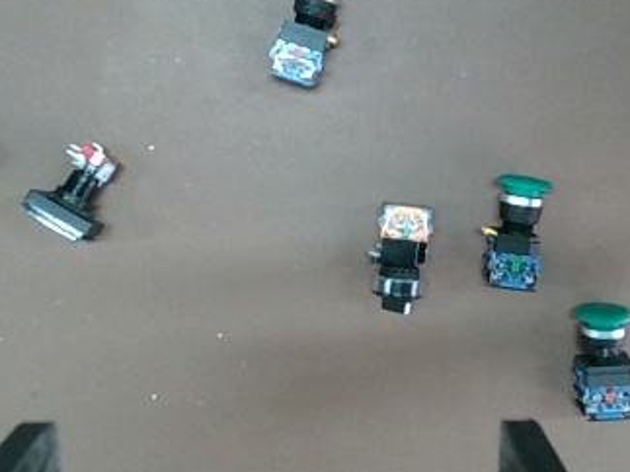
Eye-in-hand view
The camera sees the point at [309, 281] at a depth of 22 inches.
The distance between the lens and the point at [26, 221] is 22 inches.
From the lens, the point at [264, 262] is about 22 inches away.
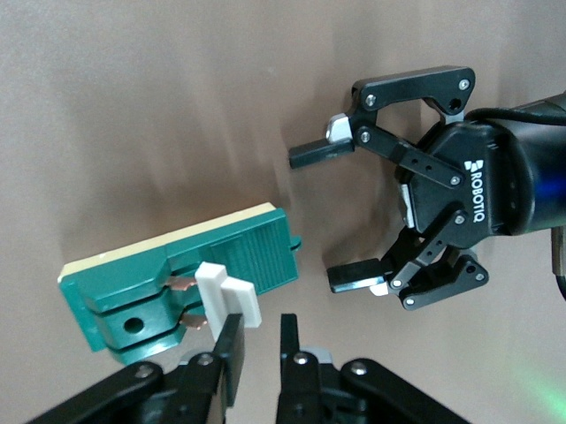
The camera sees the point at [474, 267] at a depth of 9 inches.
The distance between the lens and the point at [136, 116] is 7 inches.
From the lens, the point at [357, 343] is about 11 inches away.
